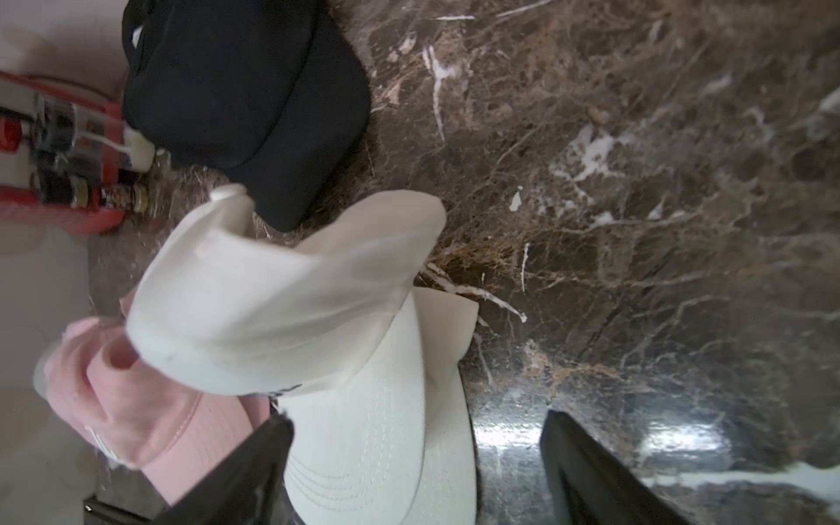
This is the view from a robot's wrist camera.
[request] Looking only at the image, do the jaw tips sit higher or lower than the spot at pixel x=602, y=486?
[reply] Higher
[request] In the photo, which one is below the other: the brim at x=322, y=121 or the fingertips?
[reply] The fingertips
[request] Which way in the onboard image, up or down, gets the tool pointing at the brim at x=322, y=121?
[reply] Up
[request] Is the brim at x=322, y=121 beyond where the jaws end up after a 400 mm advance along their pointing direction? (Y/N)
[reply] N
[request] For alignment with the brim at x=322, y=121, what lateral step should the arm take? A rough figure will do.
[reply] 83 mm left
